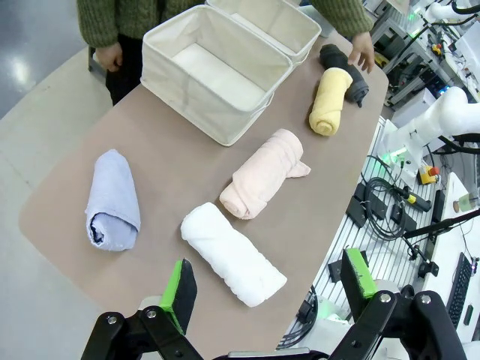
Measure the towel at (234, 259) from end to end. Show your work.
Actual span: about 20.7 cm
Edges: (189, 213), (270, 296)
Apparent span = sqrt((270 - 189)^2 + (296 - 213)^2) = 116 px
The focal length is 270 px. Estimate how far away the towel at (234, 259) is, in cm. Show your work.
Distance = focal length * actual span / apparent span = 270 * 20.7 / 116 = 48.2 cm
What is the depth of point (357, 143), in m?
0.75
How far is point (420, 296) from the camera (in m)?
0.08
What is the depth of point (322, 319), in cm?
65.9
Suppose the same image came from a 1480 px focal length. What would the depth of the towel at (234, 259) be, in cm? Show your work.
Distance = focal length * actual span / apparent span = 1480 * 20.7 / 116 = 264.1 cm
